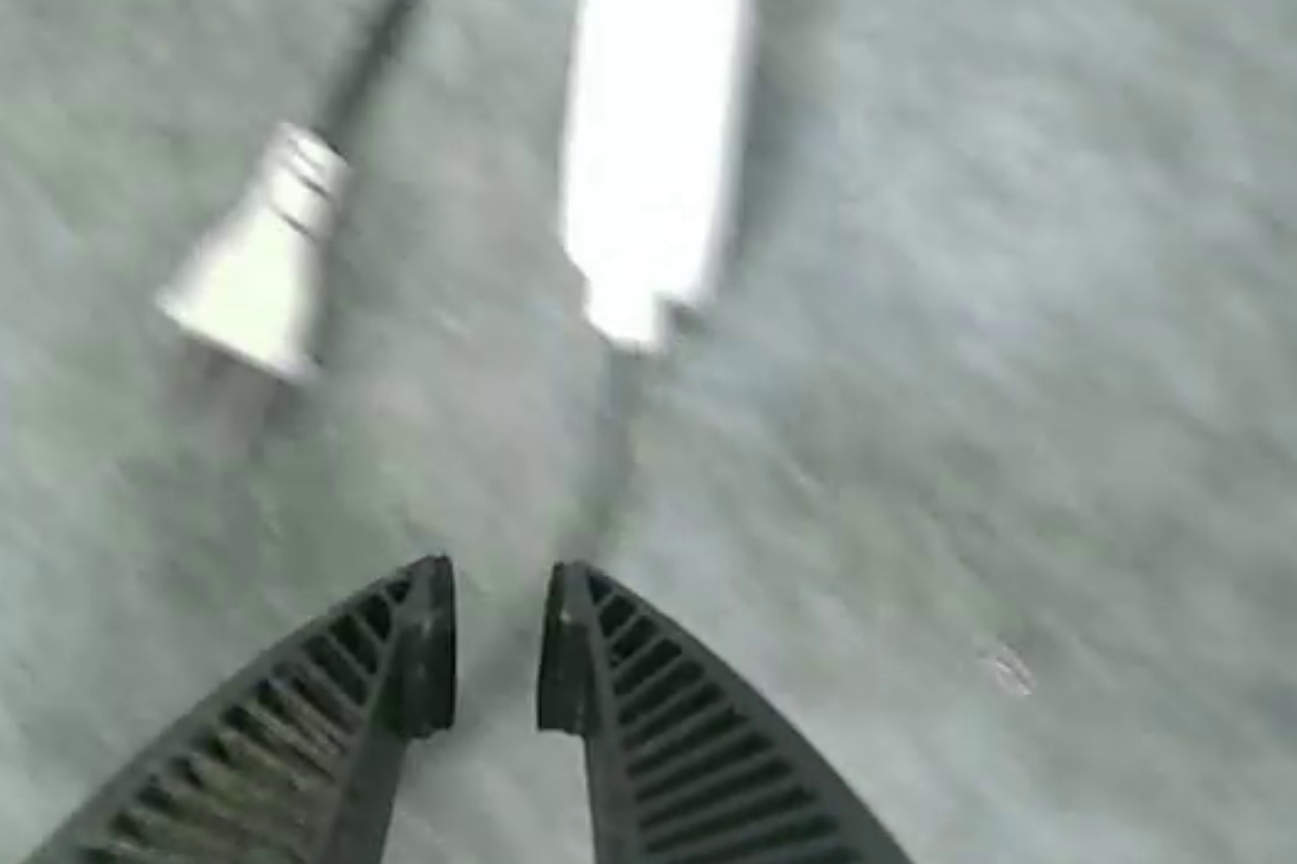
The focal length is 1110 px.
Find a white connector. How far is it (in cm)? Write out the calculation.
Position in the image: (663, 50)
Edge pixels: (568, 127), (741, 147)
Size in the image = √((741 - 568)² + (147 - 127)²) = 174 px
Actual size ≈ 2.9 cm
Distance from the camera = focal length · actual size / size in the image = 1110 · 2.9 / 174 = 18.5 cm
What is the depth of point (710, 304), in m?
0.190
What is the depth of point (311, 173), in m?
0.210
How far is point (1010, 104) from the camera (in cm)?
18.1
